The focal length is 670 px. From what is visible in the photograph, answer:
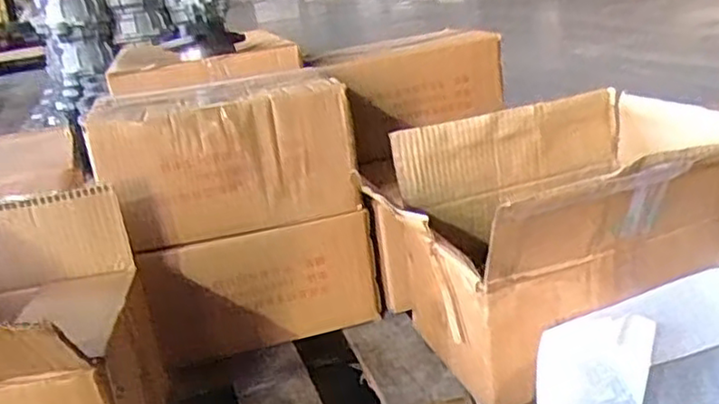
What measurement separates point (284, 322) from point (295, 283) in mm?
56

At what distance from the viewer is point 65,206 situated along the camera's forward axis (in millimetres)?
724

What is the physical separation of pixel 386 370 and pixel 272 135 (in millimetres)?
320

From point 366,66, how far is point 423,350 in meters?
0.434

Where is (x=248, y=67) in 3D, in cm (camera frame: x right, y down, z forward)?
(-16.3, -19.8, 98.8)

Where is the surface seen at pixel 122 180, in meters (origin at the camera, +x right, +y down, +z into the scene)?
(-0.277, -0.025, 0.784)

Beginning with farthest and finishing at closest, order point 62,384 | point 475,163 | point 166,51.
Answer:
point 166,51, point 475,163, point 62,384

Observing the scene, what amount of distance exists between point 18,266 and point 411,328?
1.576 feet

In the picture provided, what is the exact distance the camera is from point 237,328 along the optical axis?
87.3 centimetres

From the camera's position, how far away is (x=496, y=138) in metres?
0.838

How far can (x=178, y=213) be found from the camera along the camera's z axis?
0.816 meters

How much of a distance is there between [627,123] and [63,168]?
0.837 metres

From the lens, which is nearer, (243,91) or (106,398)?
(106,398)

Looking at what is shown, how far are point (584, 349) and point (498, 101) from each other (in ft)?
2.026

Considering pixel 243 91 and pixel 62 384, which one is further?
pixel 243 91

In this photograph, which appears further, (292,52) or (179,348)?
(292,52)

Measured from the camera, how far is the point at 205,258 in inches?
33.03

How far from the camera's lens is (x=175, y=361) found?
0.860m

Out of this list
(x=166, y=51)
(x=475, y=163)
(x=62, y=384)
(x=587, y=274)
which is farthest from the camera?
(x=166, y=51)

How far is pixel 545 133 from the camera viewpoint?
2.820 ft

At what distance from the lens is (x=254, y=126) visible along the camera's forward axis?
812 mm

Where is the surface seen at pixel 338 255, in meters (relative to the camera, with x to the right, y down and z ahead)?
(-0.028, 0.072, 0.892)

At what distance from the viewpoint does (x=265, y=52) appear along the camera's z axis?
39.70 inches
